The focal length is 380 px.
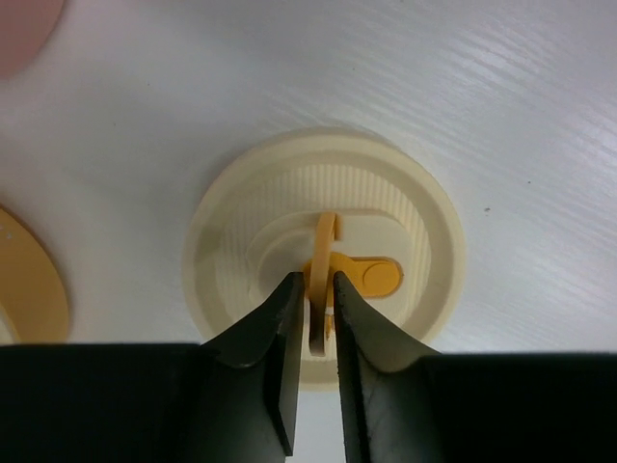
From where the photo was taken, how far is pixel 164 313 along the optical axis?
0.566 ft

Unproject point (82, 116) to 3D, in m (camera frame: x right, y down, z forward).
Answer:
(-0.087, -0.044, 0.140)

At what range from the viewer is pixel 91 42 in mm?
132

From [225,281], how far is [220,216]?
0.097 feet

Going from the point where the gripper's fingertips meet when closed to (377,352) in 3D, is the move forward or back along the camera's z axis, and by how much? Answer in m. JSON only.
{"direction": "back", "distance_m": 0.077}

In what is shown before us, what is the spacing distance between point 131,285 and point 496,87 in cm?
17.4

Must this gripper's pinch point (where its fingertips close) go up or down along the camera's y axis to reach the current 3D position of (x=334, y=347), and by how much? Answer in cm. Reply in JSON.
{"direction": "down", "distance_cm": 3.8}

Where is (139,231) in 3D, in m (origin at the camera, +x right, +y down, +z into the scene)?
(-0.073, 0.000, 0.158)

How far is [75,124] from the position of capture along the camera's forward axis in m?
0.141

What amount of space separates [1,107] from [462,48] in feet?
0.568

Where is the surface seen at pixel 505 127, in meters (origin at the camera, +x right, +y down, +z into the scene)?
(0.080, -0.043, 0.155)

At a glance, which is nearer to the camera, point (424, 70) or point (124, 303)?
point (424, 70)

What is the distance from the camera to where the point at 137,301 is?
0.169 metres

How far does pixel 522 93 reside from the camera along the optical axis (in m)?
0.150

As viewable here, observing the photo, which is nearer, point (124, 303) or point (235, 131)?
point (235, 131)

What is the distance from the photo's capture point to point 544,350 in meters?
0.199

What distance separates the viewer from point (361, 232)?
156 mm

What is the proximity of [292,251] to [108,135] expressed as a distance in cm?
8.4

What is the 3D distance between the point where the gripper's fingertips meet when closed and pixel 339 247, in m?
0.018

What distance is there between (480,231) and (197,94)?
0.134m

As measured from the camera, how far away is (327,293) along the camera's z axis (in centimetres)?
14.4

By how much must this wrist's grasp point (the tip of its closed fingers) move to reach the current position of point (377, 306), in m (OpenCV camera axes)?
(0.028, 0.014, 0.019)

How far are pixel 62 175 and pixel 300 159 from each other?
9.4 cm

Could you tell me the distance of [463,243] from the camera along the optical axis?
0.161 m
